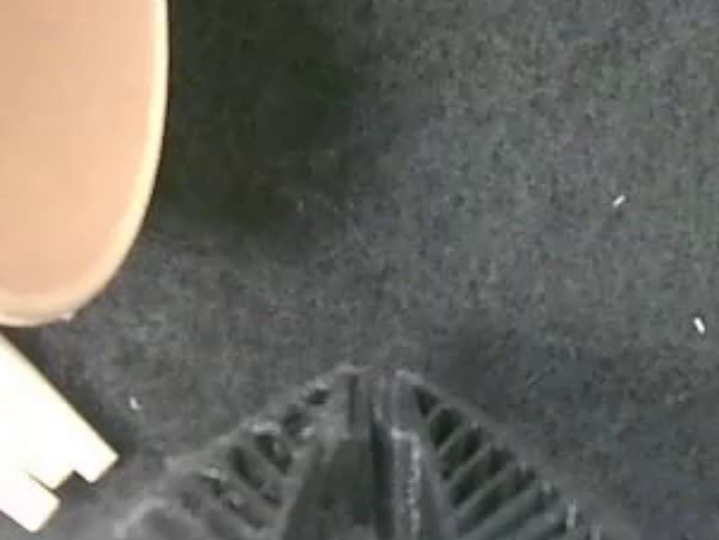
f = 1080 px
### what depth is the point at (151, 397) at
Maybe 6.1 inches.

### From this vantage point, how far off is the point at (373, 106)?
5.9 inches from the camera.

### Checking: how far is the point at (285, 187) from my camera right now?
Depth: 6.0 inches.

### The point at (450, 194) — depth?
5.8 inches, roughly.

